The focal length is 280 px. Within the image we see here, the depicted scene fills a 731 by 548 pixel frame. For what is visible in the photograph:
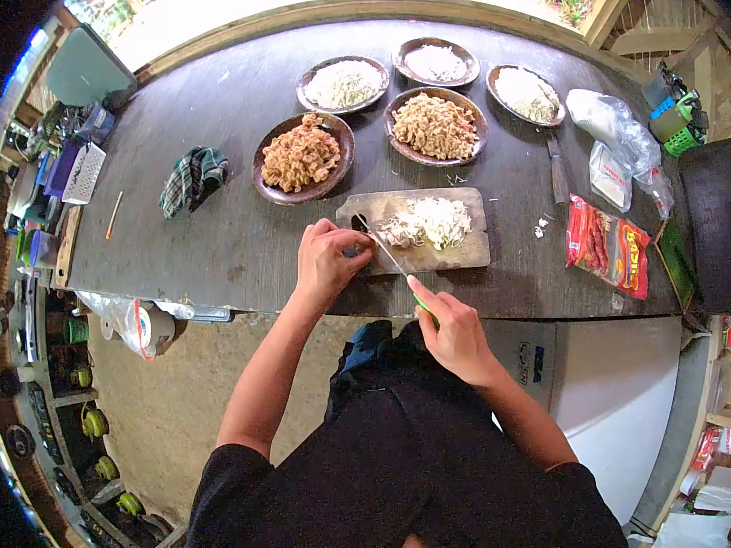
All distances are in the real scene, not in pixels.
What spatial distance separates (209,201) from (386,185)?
1.147 ft

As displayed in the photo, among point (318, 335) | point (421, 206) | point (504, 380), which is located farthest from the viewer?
point (318, 335)

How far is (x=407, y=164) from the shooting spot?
45.7cm

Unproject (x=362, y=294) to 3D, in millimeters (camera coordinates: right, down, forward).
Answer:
(-5, 32, 442)

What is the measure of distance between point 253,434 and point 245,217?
0.362m

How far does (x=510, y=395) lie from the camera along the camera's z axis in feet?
0.990

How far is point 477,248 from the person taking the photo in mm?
411

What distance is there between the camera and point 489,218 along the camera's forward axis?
17.07 inches

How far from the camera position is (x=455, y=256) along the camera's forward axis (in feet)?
1.353

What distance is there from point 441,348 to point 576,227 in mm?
348

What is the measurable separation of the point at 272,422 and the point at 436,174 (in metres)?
0.459

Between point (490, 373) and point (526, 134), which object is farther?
point (526, 134)

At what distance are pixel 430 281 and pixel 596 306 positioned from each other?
335mm

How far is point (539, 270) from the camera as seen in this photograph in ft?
1.367

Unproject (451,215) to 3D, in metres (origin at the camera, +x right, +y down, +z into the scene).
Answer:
(0.127, -0.088, 0.400)

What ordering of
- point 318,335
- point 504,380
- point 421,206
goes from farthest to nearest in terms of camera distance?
point 318,335
point 421,206
point 504,380

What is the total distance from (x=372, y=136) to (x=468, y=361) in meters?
0.407

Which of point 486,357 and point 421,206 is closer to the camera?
point 486,357

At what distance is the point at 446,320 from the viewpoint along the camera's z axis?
0.329 meters

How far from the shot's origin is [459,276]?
431 millimetres

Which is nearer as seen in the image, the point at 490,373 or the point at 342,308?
the point at 490,373

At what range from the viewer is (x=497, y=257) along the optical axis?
42.8cm

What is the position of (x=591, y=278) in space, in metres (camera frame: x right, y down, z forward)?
(0.423, 0.004, 0.400)
